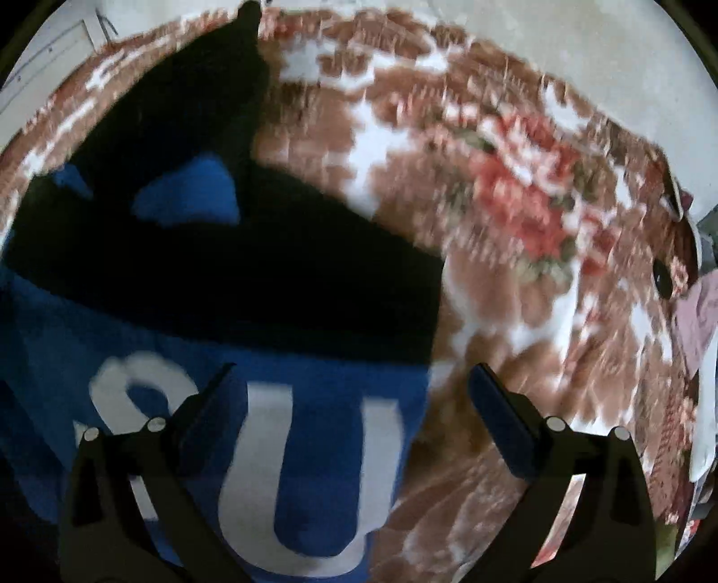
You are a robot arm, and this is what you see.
### Which has the larger depth value, the point at (148,208) or the point at (354,71)?
the point at (354,71)

### The point at (346,350) vs the white letters at (251,449): is the first one nearer the camera?
no

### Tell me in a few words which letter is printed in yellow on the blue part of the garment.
The lettering is white, not yellow

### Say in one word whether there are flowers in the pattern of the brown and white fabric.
Yes

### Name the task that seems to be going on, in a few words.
Handling or folding a garment

